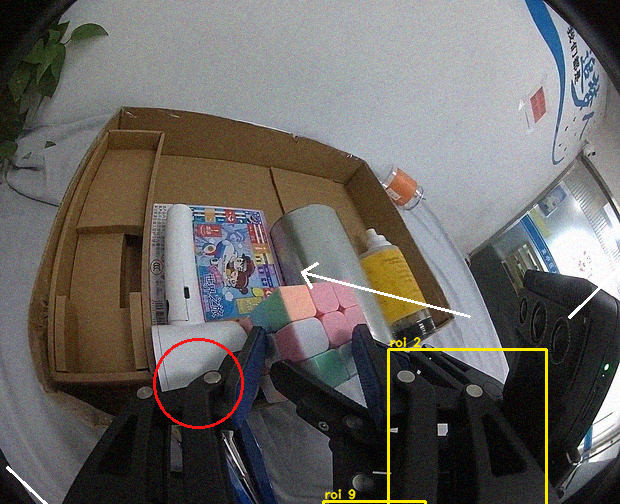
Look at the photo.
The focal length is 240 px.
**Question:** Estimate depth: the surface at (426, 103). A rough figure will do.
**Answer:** 452 millimetres.

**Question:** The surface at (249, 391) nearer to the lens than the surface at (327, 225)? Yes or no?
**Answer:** Yes.

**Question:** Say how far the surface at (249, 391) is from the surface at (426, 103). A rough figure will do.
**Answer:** 678 millimetres.

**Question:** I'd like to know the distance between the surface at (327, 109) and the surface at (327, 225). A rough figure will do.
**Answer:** 333 millimetres.

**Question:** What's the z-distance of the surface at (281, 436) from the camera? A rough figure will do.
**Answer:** 178 millimetres.

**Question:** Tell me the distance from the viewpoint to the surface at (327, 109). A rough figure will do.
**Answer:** 415 millimetres.

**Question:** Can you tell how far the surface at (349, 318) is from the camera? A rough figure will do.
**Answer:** 133 millimetres.

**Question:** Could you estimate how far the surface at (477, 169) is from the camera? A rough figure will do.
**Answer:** 809 millimetres.

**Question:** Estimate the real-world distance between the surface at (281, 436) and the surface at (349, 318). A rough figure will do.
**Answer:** 142 millimetres.

